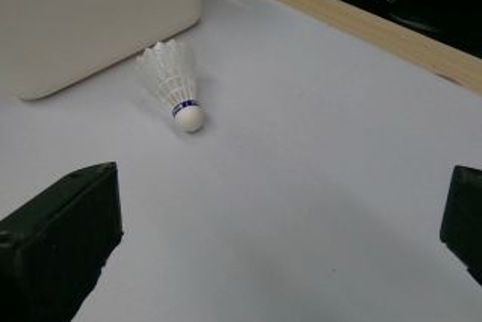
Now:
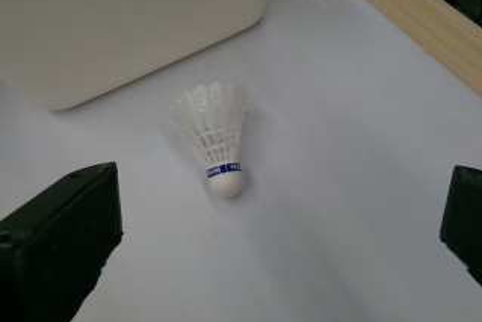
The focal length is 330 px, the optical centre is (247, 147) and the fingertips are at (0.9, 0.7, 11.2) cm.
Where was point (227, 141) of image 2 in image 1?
[185, 84]
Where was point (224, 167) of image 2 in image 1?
[185, 103]
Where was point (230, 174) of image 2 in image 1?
[191, 108]
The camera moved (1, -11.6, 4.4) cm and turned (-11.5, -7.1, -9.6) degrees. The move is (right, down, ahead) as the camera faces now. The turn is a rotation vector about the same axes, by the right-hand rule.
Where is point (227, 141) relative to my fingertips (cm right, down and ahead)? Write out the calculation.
Same point in image 1: (185, 84)
Lens distortion: small
With the camera's turn undone = (185, 84) rotated by (11.5, 7.1, 9.6) degrees = (242, 7)
Disparity in y = 7 - 141 = -134 px
Pixels from centre = 7 - 147 = -140 px
Depth = (focal length * move down - pixels from centre * move ahead) / disparity = (330 * (-11.6) - (-140) * 4.4) / (-134) = (-3828 - (-616)) / (-134) = -3212 / (-134) = 24.0 cm
Right of the camera = (x - centre x) * depth / focal length = (227 - 247) * 24.0 / 330 = -1.5 cm
Down from the camera = (y - centre y) * depth / focal length = (141 - 147) * 24.0 / 330 = -0.4 cm
Offset = (right, down, depth) - fingertips = (-1.5, -0.4, 24.0) - (0.9, 0.7, 11.2) = (-2.4, -1.1, 12.8) cm
Would the fingertips close on that exact spot? no
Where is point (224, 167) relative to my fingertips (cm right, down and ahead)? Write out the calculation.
Same point in image 1: (185, 103)
Lens distortion: small
With the camera's turn undone = (185, 103) rotated by (11.5, 7.1, 9.6) degrees = (239, 27)
Disparity in y = 27 - 167 = -140 px
Pixels from centre = 27 - 147 = -120 px
Depth = (focal length * move down - pixels from centre * move ahead) / disparity = (330 * (-11.6) - (-120) * 4.4) / (-140) = (-3828 - (-528)) / (-140) = -3300 / (-140) = 23.6 cm
Right of the camera = (x - centre x) * depth / focal length = (224 - 247) * 23.6 / 330 = -1.6 cm
Down from the camera = (y - centre y) * depth / focal length = (167 - 147) * 23.6 / 330 = 1.4 cm
Offset = (right, down, depth) - fingertips = (-1.6, 1.4, 23.6) - (0.9, 0.7, 11.2) = (-2.5, 0.7, 12.4) cm
Would the fingertips close on that exact spot? no
